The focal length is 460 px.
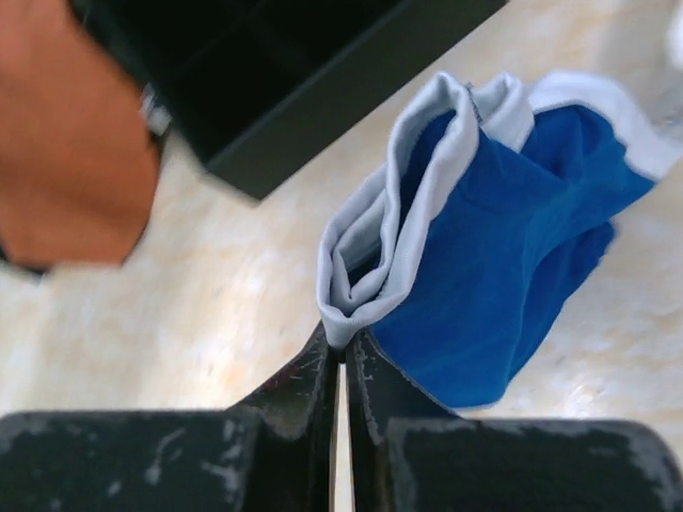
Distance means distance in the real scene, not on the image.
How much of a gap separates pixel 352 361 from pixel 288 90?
0.801 feet

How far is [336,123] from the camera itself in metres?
0.327

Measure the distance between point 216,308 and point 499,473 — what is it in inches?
13.51

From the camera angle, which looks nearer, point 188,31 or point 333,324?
point 333,324

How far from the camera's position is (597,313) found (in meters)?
0.284

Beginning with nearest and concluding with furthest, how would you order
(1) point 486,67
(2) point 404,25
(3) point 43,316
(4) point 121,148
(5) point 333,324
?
(5) point 333,324
(2) point 404,25
(1) point 486,67
(4) point 121,148
(3) point 43,316

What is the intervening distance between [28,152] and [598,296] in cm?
42.9

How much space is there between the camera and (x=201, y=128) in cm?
30.8

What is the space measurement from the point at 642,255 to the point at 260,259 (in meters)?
0.260

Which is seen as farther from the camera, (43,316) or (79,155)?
(43,316)

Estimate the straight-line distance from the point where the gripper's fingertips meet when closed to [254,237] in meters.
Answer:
0.220

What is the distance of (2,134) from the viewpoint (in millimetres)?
361

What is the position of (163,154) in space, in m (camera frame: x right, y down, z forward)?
(-0.148, -0.085, 0.388)

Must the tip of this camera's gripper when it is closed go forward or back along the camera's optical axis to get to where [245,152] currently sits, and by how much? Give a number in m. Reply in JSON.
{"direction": "forward", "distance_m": 0.144}

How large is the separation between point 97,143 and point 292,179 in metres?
0.150

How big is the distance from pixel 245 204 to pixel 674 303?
300 millimetres

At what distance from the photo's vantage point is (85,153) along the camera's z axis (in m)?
0.364

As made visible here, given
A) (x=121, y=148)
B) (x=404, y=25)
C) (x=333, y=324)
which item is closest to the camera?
(x=333, y=324)

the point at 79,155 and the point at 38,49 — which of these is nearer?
the point at 38,49

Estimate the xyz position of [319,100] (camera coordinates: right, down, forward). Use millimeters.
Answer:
(-14, -99, 294)

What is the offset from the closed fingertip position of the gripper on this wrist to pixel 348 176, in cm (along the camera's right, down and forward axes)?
(0.4, -8.0, 19.3)

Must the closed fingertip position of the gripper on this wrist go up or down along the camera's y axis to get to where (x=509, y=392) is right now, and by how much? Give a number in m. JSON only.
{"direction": "down", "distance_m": 0.066}

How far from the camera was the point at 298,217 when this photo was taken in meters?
0.348

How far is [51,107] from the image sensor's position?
34.4 cm

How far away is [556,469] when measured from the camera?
31 millimetres

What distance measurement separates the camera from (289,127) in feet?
0.976

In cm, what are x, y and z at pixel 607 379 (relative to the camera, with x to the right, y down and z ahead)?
(16.5, 7.6, 27.7)
